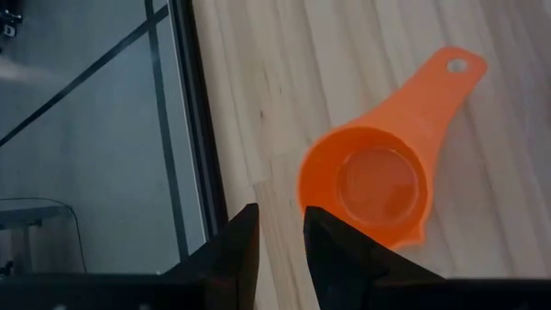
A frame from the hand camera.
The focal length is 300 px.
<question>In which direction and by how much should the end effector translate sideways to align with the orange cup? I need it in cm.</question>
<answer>Right by 7.5 centimeters.</answer>
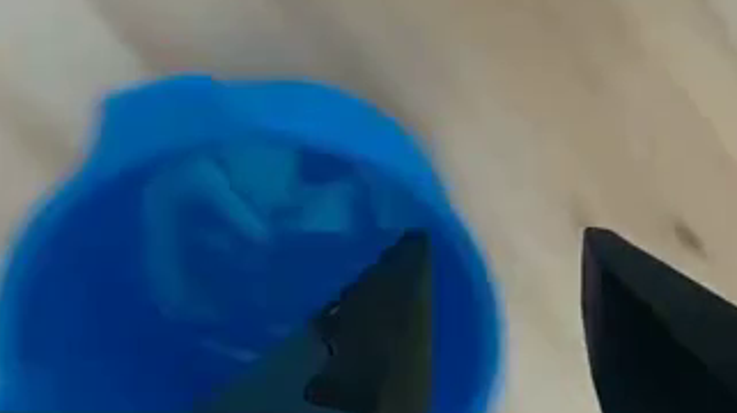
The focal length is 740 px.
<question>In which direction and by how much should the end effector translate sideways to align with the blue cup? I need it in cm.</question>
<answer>Left by 5.1 centimeters.</answer>
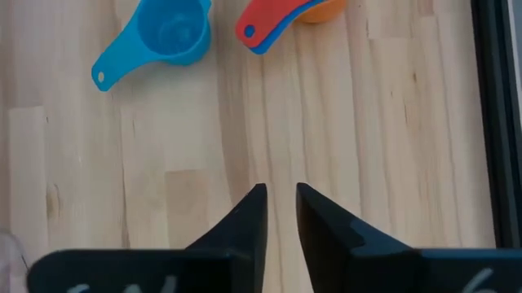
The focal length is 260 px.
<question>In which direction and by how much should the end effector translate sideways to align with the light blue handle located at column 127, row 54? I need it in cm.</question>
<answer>Left by 13.8 centimeters.</answer>
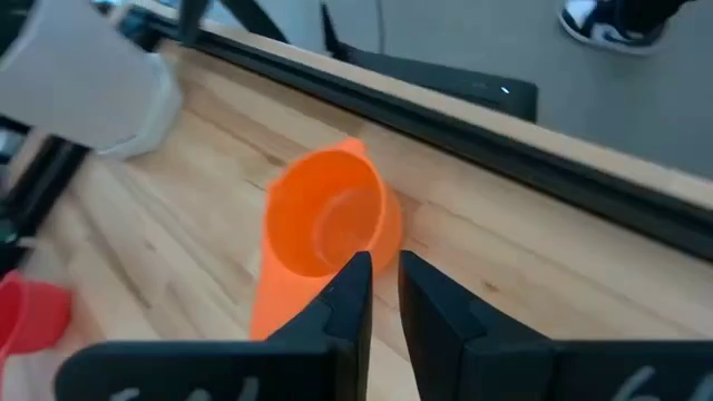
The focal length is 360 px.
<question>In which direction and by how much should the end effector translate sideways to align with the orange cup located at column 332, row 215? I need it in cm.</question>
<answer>Left by 2.6 centimeters.</answer>
